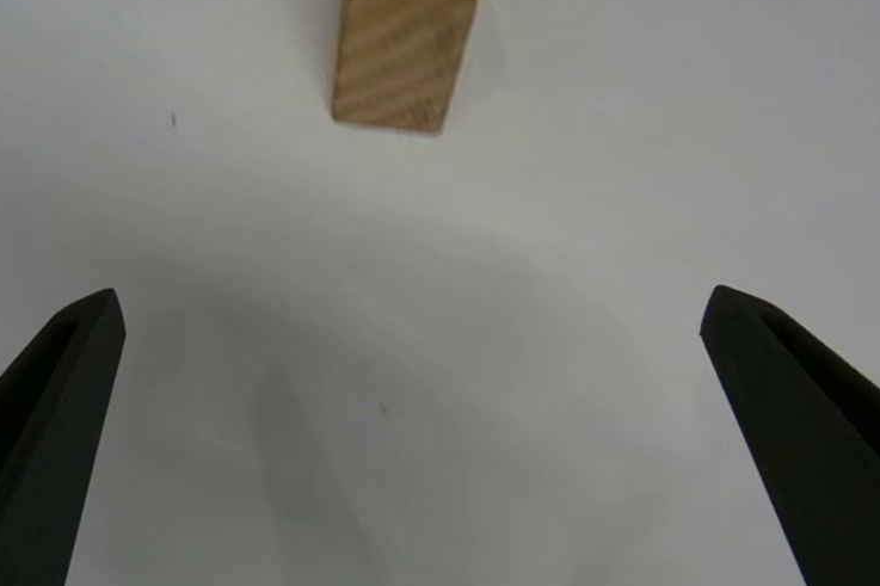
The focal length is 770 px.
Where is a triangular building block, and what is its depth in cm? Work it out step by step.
Position in the image: (404, 20)
Opposite edges: (340, 10), (472, 23)
Size in pixels = √((472 - 340)² + (23 - 10)²) = 133 px
True size ≈ 2.6 cm
Depth = focal length · true size / size in pixels = 770 · 2.6 / 133 = 15.1 cm
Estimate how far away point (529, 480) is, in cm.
19.0
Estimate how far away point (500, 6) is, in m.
0.17
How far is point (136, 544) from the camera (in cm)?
18.2
